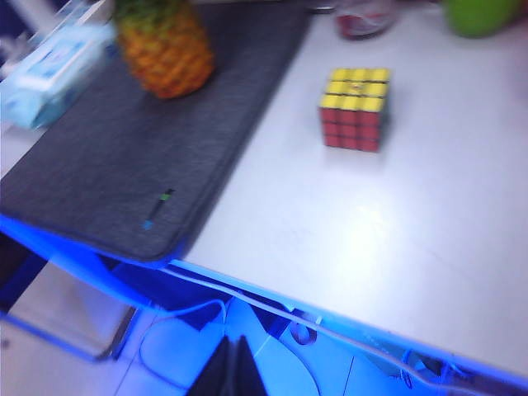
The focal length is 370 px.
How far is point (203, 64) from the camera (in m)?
0.463
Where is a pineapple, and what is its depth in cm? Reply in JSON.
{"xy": [162, 37], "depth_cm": 41.4}
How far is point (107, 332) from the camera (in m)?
1.091
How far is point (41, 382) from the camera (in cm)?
111.0
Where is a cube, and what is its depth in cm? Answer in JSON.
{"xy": [352, 106], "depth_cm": 34.9}
